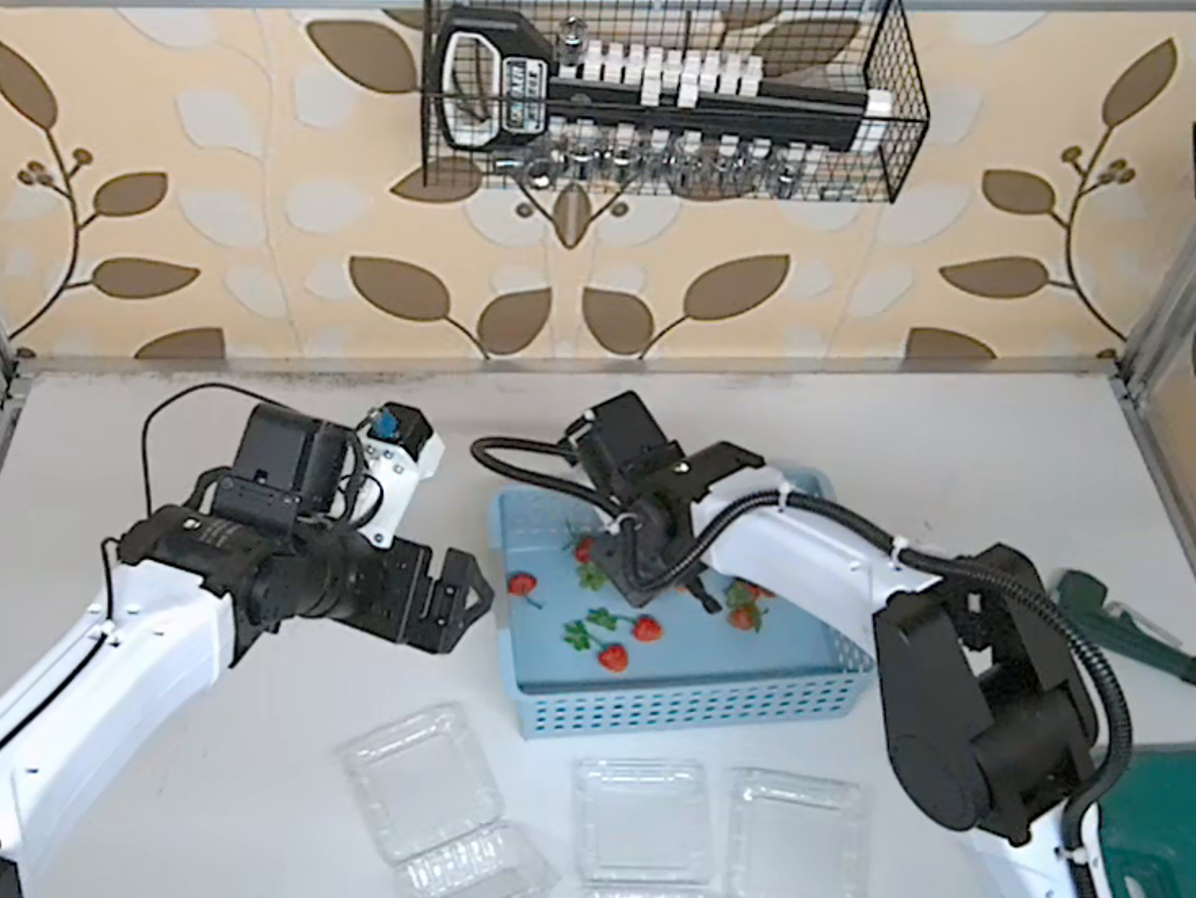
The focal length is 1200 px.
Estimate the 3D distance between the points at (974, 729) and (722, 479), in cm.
23.7
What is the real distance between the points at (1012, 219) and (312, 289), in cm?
67.6
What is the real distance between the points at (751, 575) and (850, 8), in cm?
48.6
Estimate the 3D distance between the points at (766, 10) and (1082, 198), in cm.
39.0
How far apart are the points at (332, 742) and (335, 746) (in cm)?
0.5
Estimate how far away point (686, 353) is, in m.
1.26
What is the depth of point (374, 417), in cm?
76.2
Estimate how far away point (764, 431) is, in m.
1.24
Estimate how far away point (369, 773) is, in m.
0.95
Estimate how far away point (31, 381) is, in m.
1.25
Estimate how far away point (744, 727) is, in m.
0.96
